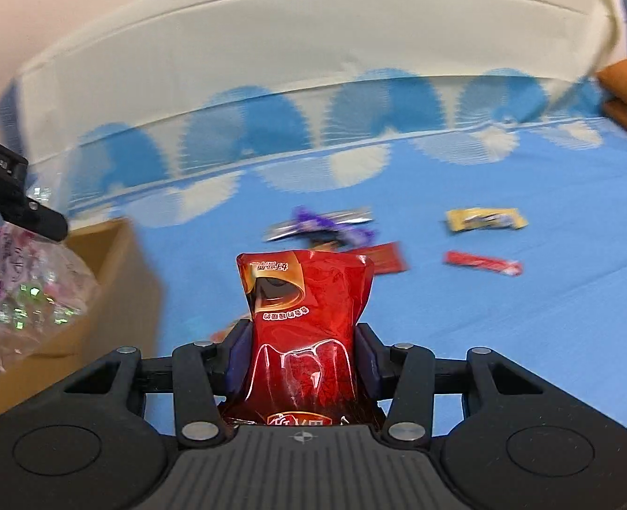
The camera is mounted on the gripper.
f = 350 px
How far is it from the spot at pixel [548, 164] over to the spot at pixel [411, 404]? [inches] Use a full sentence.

As the crow flies, the spot at pixel [548, 164] to the spot at pixel [411, 404] is 27 inches.

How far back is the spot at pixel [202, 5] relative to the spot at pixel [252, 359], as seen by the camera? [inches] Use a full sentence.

From the viewpoint, the spot at pixel [202, 5] is farther than the spot at pixel [252, 359] by approximately 16 inches.

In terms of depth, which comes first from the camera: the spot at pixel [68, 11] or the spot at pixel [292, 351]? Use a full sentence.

In the comparison between the spot at pixel [68, 11] and the spot at pixel [292, 351], the closer to the camera is the spot at pixel [292, 351].

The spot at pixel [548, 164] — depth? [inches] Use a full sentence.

Looking through the camera, the spot at pixel [548, 164] is about 22 inches away.

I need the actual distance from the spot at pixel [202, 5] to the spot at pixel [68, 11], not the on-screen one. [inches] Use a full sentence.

The vector from the spot at pixel [202, 5] to the spot at pixel [68, 11] has a length of 17 inches.

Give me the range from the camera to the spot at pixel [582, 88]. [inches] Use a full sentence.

The spot at pixel [582, 88] lies at roughly 26 inches from the camera.

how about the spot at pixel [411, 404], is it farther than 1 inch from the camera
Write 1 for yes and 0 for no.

1

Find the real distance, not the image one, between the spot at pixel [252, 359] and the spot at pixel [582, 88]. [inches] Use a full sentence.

The real-world distance between the spot at pixel [252, 359] and the spot at pixel [582, 88] is approximately 41 inches.

